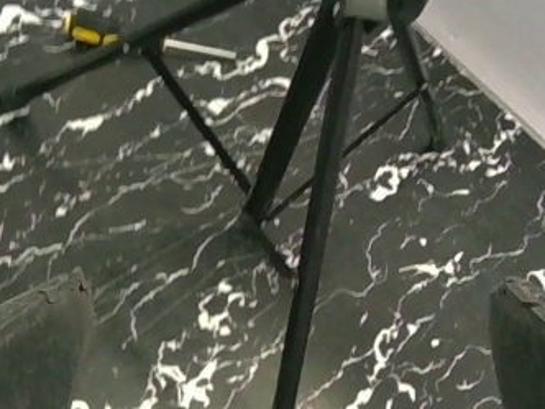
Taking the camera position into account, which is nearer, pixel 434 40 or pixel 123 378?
pixel 123 378

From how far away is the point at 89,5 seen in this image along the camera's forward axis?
64.8 cm

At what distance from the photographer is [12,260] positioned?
19.81 inches

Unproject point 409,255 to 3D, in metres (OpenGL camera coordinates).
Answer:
(0.114, -0.042, -0.584)

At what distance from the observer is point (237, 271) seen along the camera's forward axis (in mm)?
538

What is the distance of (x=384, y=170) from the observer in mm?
628

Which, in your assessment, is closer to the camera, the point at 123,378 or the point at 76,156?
the point at 123,378

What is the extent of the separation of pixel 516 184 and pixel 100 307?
15.44 inches

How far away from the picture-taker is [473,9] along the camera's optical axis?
71.3cm

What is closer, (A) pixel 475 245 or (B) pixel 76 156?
(B) pixel 76 156

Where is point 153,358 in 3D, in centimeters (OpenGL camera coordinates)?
(-8.0, -10.5, -48.8)

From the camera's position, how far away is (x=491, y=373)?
0.542m

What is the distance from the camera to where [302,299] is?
15.36 inches

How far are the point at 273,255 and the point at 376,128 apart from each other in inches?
6.91

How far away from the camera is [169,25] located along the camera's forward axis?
1.419 ft

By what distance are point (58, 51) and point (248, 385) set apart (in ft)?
1.063

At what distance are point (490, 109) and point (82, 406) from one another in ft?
1.559
